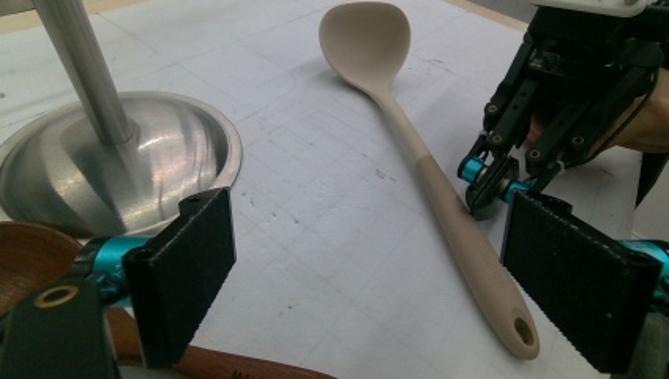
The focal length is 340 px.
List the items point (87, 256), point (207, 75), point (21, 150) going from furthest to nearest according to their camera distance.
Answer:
point (207, 75) → point (21, 150) → point (87, 256)

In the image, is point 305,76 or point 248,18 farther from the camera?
point 248,18

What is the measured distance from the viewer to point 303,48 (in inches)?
13.94

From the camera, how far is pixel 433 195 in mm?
224

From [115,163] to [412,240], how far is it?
0.620 feet

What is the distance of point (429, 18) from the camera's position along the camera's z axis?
455 millimetres

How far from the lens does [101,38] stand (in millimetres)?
317

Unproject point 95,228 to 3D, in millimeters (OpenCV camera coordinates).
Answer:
(-129, 21, 184)

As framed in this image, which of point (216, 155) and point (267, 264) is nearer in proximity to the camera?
point (267, 264)

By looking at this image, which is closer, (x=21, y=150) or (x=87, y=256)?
(x=87, y=256)

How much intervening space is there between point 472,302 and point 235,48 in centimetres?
30.5

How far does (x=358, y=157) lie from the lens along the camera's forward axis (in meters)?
0.255

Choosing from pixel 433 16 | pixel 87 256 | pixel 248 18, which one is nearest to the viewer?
pixel 87 256

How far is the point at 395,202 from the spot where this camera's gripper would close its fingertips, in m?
0.121

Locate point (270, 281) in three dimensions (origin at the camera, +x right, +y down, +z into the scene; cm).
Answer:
(-3.4, 4.9, 18.2)

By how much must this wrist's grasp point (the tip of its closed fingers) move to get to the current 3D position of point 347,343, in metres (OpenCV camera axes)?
(-0.003, 0.067, 0.053)

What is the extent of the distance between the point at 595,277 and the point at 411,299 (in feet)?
0.414

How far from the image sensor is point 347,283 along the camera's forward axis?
187mm

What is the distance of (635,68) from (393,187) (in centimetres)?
15.1

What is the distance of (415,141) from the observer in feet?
0.819

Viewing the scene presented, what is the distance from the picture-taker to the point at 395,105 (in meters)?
0.280

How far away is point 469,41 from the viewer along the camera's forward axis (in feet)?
1.381

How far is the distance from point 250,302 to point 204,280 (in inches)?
3.82

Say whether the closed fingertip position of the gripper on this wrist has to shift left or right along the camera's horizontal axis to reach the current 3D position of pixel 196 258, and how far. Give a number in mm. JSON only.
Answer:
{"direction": "left", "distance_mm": 42}

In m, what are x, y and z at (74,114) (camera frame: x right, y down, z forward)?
(-0.182, -0.053, 0.238)

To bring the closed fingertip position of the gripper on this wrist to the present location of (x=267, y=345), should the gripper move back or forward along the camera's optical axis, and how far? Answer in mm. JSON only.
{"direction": "forward", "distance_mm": 47}

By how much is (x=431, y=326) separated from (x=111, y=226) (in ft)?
0.589
